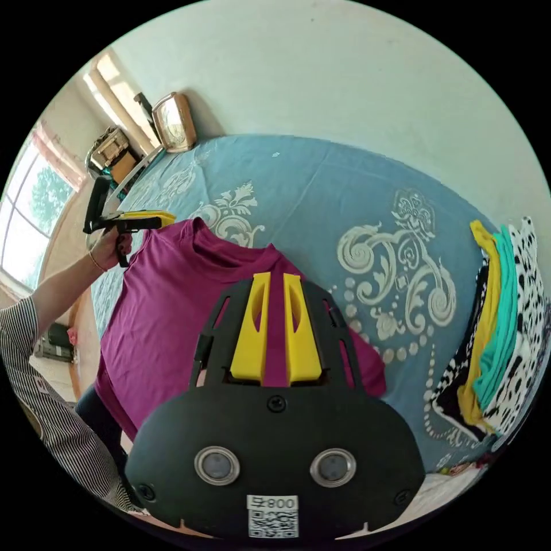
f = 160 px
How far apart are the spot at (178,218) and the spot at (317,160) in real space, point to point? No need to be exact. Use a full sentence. The actual distance between the spot at (178,218) and the spot at (317,160) is close to 39 centimetres.
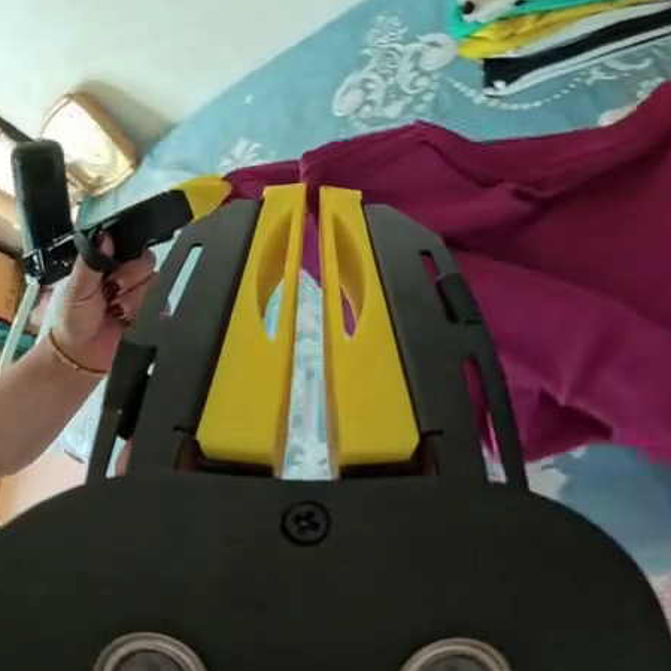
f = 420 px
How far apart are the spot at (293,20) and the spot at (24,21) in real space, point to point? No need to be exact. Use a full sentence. The actual distance between the spot at (293,20) and the spot at (24,21) is close to 81 centimetres.
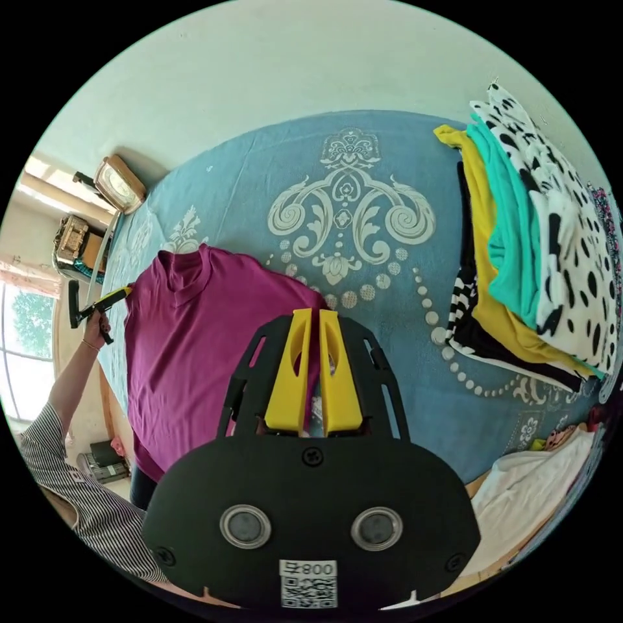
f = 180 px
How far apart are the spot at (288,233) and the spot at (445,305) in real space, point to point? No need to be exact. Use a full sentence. The actual distance between the spot at (288,233) and the spot at (445,305) is close to 22 centimetres.
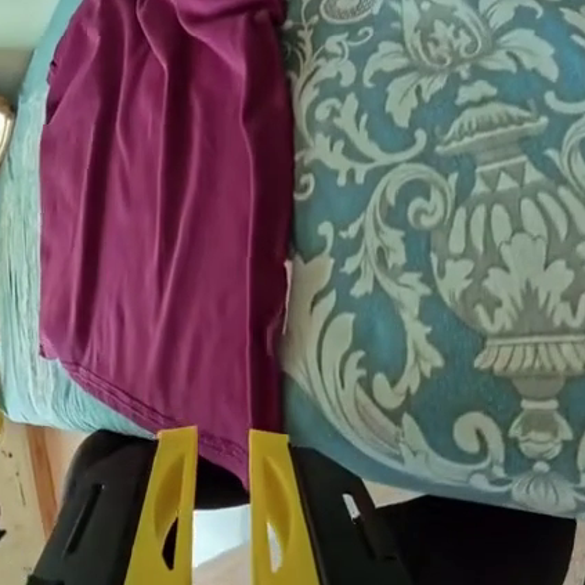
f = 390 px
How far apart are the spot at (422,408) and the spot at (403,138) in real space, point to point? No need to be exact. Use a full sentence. The actual distance between the spot at (422,408) and the spot at (403,138) is close to 11 centimetres.
